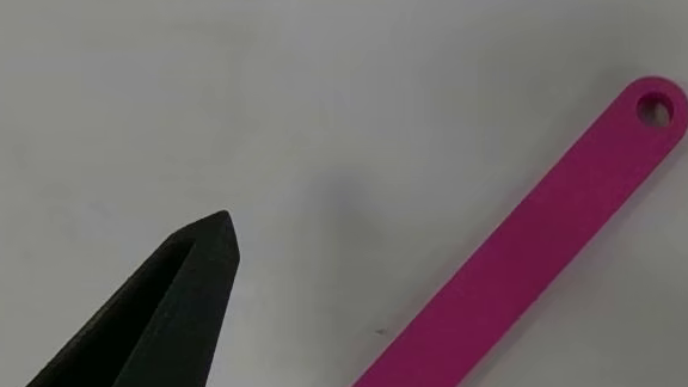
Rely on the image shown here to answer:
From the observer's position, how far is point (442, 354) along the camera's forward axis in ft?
0.57

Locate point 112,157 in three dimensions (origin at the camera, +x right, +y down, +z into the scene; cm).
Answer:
(-5.7, -0.9, 20.8)

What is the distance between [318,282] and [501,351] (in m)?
0.05

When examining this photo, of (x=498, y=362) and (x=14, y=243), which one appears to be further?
(x=14, y=243)

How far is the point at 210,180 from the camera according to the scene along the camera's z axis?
20.2 cm

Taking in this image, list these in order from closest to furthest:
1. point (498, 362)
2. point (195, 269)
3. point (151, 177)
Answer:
1. point (195, 269)
2. point (498, 362)
3. point (151, 177)

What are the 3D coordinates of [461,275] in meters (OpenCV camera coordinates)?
(0.027, 0.019, 0.177)

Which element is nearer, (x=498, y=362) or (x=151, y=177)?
(x=498, y=362)

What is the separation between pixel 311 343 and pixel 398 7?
0.09 metres

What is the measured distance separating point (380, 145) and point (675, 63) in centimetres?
7.6

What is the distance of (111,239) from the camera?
0.667 ft

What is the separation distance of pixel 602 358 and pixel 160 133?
0.403 feet

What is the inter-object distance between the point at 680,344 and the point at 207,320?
113 millimetres

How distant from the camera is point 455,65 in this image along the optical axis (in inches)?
7.73

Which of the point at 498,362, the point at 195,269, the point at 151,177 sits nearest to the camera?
the point at 195,269

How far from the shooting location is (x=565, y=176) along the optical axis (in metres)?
0.18

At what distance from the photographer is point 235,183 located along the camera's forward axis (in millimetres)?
200

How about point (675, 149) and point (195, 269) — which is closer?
point (195, 269)

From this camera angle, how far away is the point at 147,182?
0.20 meters

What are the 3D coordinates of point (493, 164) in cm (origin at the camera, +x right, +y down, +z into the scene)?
(3.7, -0.7, 18.9)

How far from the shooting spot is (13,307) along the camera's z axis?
0.20 metres

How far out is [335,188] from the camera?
0.641 feet

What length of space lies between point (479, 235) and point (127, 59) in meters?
0.10
